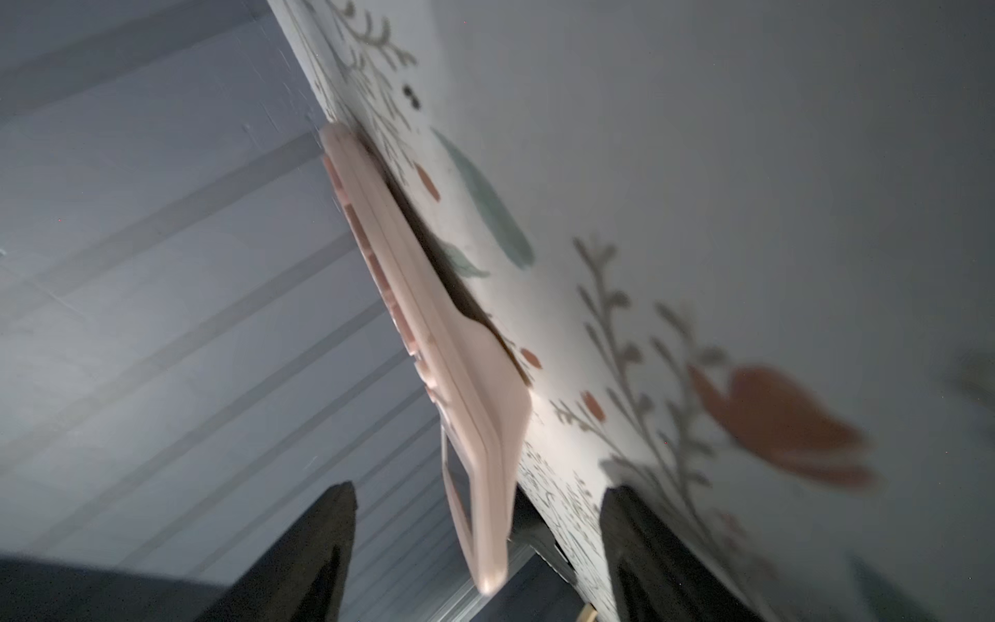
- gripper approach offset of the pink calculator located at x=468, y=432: 1cm
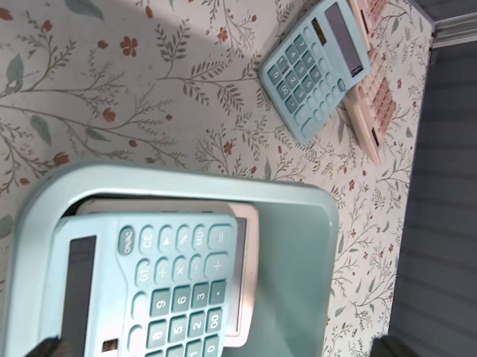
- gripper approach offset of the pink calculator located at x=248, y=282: 14cm
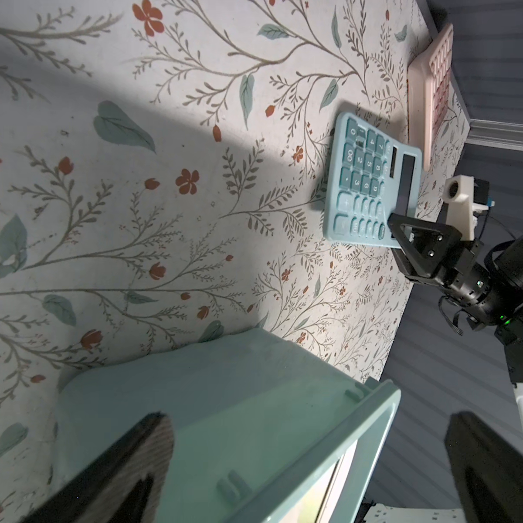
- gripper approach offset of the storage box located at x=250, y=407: 6cm
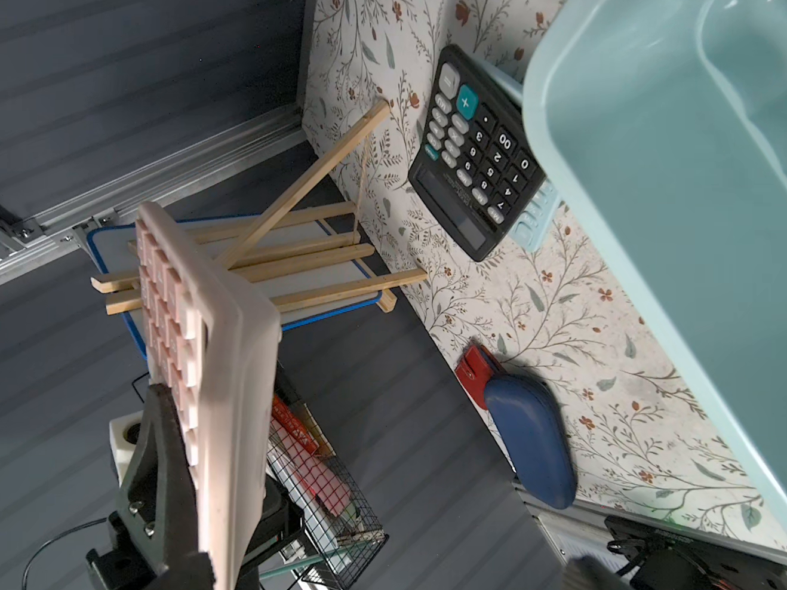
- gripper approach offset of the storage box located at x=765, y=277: 12cm
